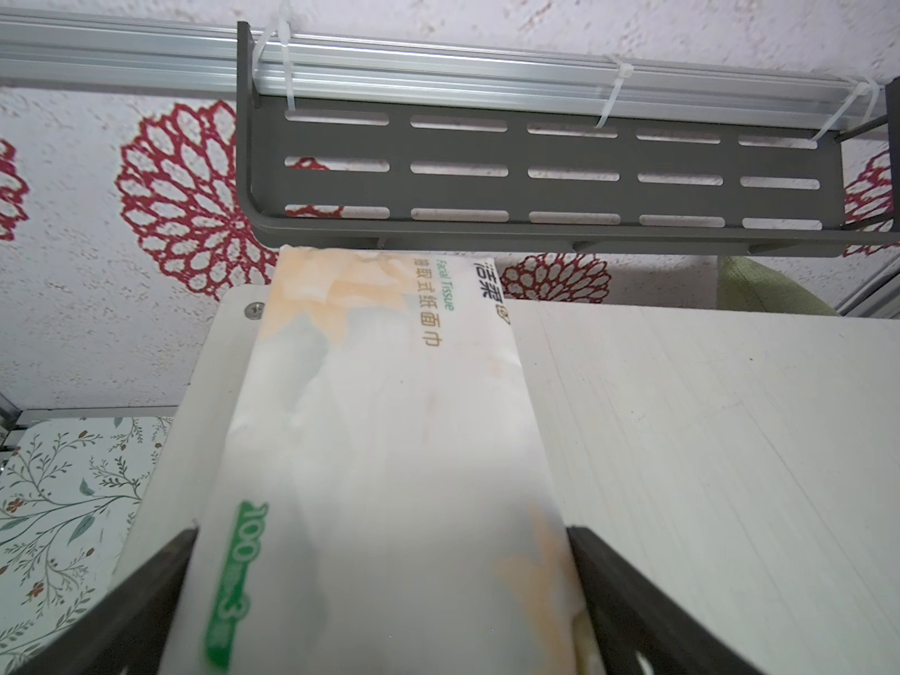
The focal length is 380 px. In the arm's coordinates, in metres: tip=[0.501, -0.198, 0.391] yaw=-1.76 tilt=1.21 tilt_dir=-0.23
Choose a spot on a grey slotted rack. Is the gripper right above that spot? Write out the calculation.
Grey slotted rack: pixel (273, 186)
Spot straight below the gripper: (384, 582)
Gap right in the image ≈ -0.080 m
Gap up in the image ≈ 0.217 m
Image right, in the arm's axes = (cos(yaw), sin(yaw)) = (cos(-1.76), sin(-1.76)) = (-0.188, -0.982)
Image up, in the arm's axes = (-sin(yaw), cos(yaw)) = (0.982, -0.188)
Move = gap right · image right + gap up · image up = -0.080 · (-0.188, -0.982) + 0.217 · (0.982, -0.188) = (0.228, 0.038) m
New position = tip + move = (0.501, -0.198) + (0.228, 0.038) = (0.729, -0.160) m
Length of the move = √(0.228² + 0.038²) = 0.231 m
Lined up (within 0.02 m)? 0.231 ≥ 0.02, so no
